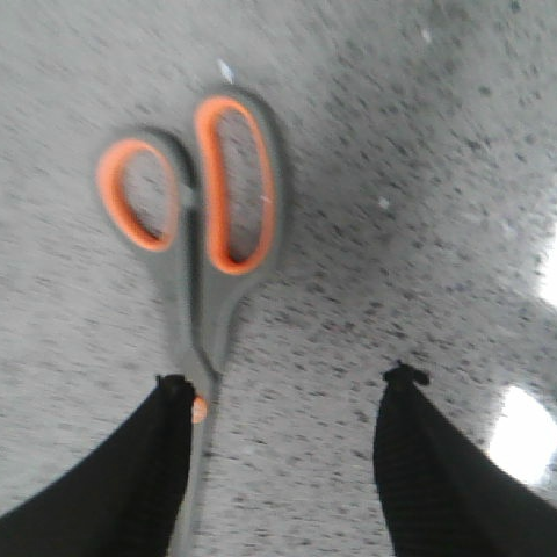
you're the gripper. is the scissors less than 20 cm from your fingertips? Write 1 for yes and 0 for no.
1
